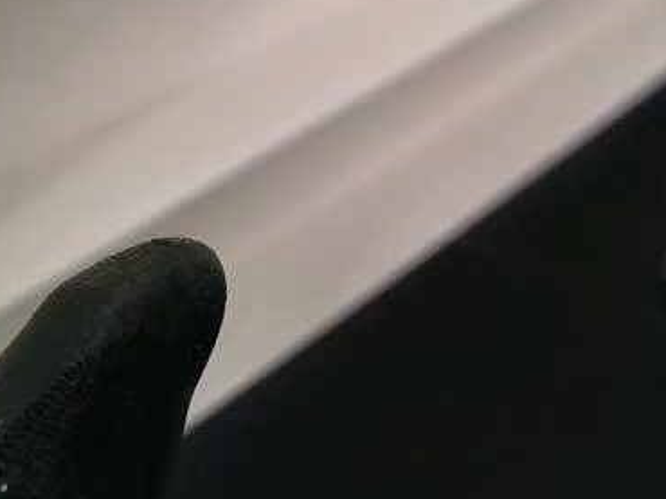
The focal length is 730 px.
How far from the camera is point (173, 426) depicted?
8.8cm

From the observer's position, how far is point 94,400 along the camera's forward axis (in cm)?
7.0

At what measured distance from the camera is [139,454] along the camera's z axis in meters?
0.078

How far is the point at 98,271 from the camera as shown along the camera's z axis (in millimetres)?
85

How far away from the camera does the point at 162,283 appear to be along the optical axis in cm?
8.4

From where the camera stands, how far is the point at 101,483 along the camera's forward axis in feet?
0.235

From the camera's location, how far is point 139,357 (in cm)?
7.7

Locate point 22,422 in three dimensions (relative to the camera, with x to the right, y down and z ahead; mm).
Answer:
(-25, 14, 64)

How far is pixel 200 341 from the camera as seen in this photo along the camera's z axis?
0.311 feet

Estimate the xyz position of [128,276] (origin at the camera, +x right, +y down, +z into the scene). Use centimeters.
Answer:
(-2.2, 0.3, 8.2)

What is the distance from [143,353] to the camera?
7.8cm

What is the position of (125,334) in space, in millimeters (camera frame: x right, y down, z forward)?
(-20, 8, 75)
